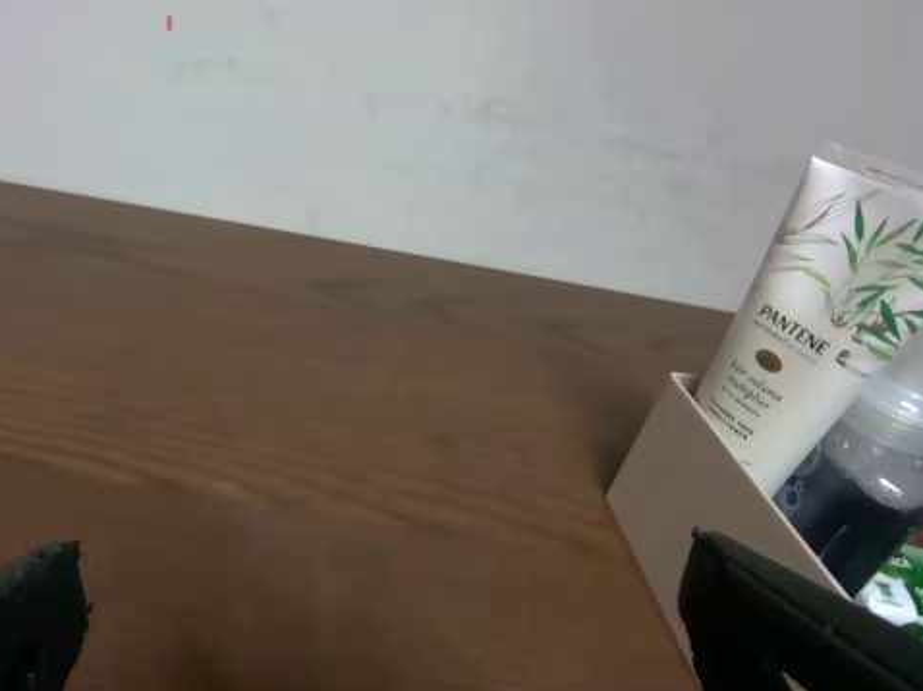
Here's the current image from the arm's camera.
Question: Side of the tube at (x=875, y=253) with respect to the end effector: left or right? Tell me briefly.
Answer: Measured against the claw, the tube at (x=875, y=253) lies right.

